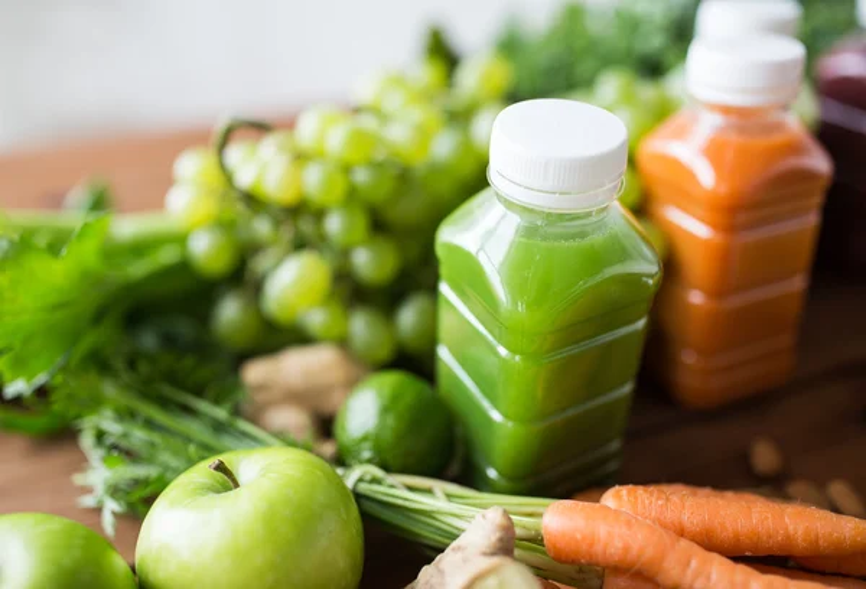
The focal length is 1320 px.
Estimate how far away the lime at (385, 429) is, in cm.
46.7
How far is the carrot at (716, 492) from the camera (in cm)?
45.7
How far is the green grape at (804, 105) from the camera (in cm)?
59.4
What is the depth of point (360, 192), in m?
0.521
